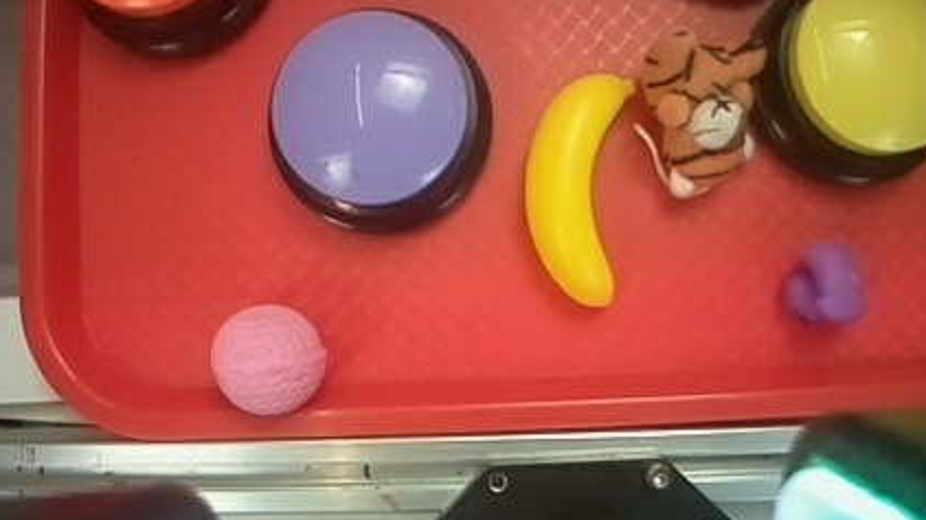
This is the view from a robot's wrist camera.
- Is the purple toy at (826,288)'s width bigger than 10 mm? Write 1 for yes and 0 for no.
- 1
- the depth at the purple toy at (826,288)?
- Close to 10.6 in.
